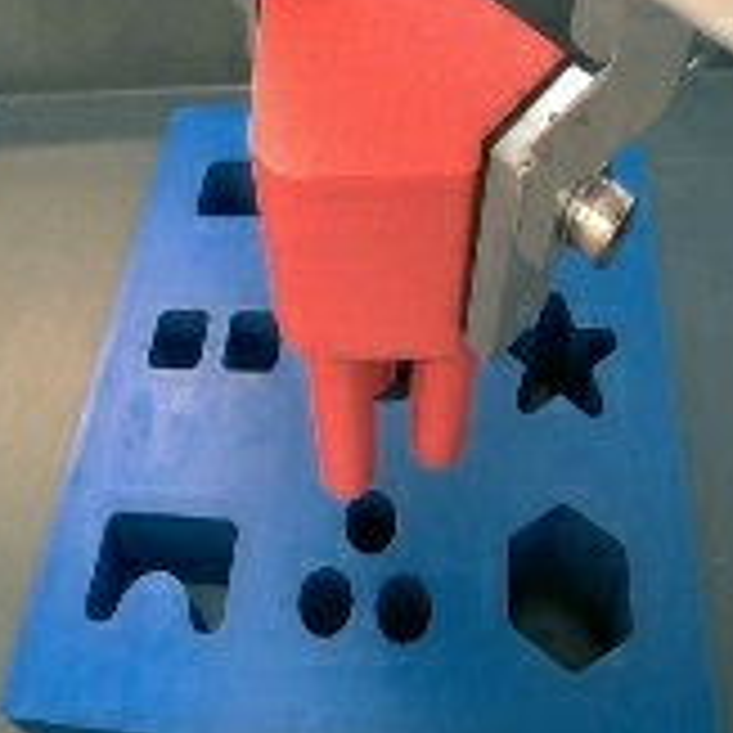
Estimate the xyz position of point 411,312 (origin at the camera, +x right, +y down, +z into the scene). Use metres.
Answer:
(0.008, -0.008, 0.129)

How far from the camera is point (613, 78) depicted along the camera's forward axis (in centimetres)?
9.9

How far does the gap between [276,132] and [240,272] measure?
197 millimetres

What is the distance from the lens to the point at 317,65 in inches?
4.77

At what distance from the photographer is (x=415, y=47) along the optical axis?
0.12 metres

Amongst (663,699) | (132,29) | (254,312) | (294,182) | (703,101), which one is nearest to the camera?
(294,182)

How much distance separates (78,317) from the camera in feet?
1.22

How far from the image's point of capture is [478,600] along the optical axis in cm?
23.4

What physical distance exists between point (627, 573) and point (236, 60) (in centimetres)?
32.9

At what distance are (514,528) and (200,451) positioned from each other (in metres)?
0.12

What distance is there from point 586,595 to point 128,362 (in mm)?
197

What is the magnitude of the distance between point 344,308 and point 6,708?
0.18 meters

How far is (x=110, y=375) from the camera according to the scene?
28.9cm

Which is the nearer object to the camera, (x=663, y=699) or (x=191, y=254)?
(x=663, y=699)

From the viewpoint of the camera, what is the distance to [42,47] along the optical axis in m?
0.44

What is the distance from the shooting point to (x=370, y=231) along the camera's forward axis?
117mm

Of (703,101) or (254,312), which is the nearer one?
(254,312)

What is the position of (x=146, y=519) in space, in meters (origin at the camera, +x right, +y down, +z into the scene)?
(-0.083, 0.043, 0.263)

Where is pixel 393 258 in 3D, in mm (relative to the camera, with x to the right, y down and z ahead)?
(5, -14, 121)

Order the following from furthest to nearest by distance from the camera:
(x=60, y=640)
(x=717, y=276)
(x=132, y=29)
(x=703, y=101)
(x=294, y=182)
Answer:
(x=132, y=29), (x=703, y=101), (x=717, y=276), (x=60, y=640), (x=294, y=182)

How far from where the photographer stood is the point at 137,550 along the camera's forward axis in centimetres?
27.7

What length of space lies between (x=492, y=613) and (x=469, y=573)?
0.49 inches

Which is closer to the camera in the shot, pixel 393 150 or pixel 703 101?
pixel 393 150
